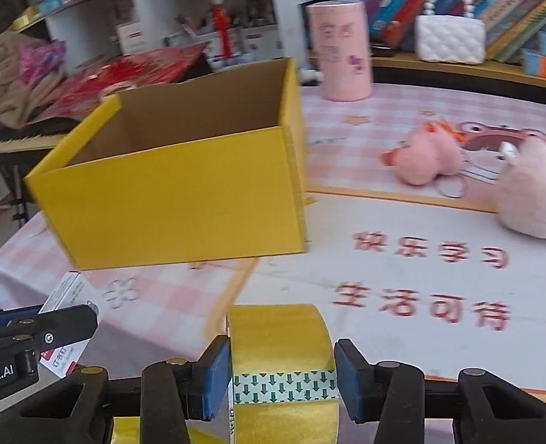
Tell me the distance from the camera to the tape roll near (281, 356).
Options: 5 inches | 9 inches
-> 5 inches
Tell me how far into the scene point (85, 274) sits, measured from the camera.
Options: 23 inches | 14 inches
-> 14 inches
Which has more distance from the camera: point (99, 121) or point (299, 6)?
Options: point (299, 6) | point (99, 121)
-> point (299, 6)
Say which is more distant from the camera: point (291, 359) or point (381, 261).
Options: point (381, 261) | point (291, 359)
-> point (381, 261)
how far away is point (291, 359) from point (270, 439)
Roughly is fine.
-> 1 inch
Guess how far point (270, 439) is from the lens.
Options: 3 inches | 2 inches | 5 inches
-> 5 inches
